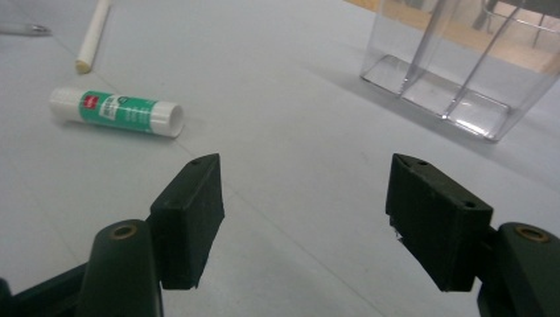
Query: Report the longest visible dimension of the green-labelled glue stick at [116, 112].
Result: About 99 mm, I think.
Query: What's the green-labelled glue stick at [116, 112]'s width?
Result: I'd estimate 23 mm.
